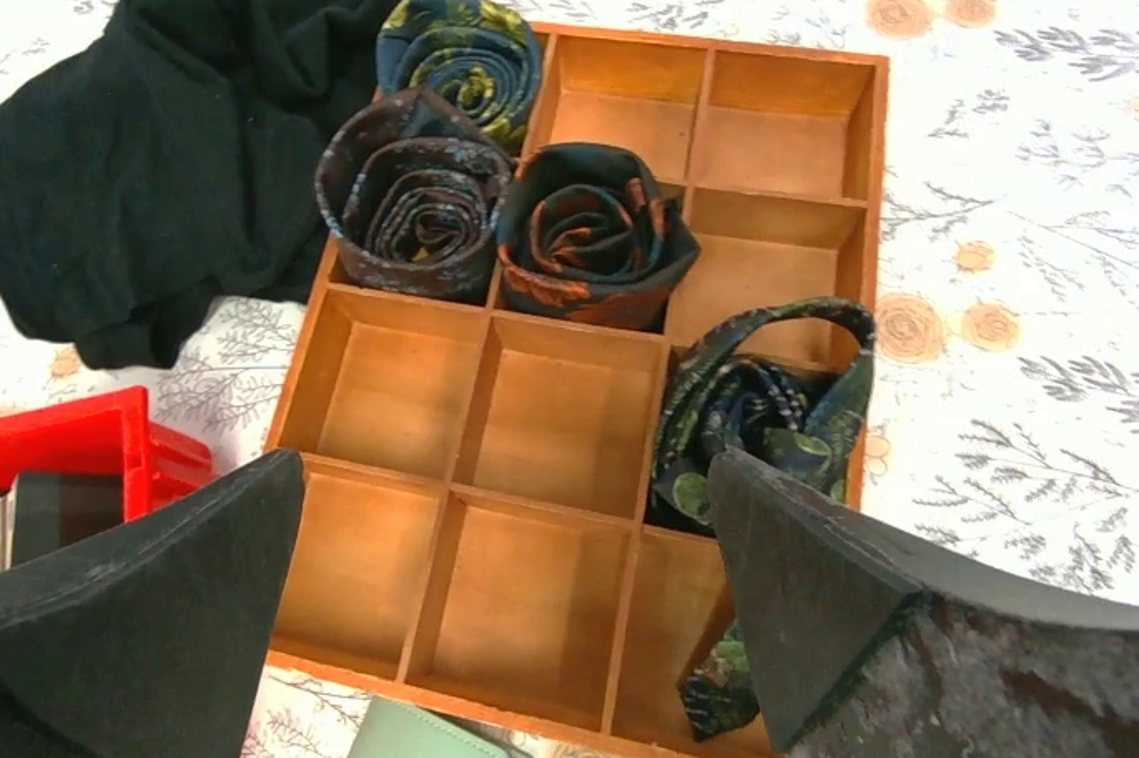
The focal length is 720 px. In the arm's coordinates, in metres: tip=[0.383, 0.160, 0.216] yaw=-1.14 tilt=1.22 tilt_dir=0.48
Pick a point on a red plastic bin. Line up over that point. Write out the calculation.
Red plastic bin: pixel (93, 436)
Spot straight below the gripper: (563, 563)
Gap right in the image ≈ -0.208 m
Gap up in the image ≈ 0.052 m
Image right, in the arm's axes = (cos(yaw), sin(yaw)) = (cos(-1.14), sin(-1.14)) = (0.418, -0.909)
Image up, in the arm's axes = (-sin(yaw), cos(yaw)) = (0.909, 0.418)
Move = gap right · image right + gap up · image up = -0.208 · (0.418, -0.909) + 0.052 · (0.909, 0.418) = (-0.040, 0.211) m
New position = tip + move = (0.383, 0.160) + (-0.040, 0.211) = (0.343, 0.371) m
Distance to move = √((-0.040)² + 0.211²) = 0.215 m
Lined up before the move (within 0.02 m)? 0.215 ≥ 0.02, so no
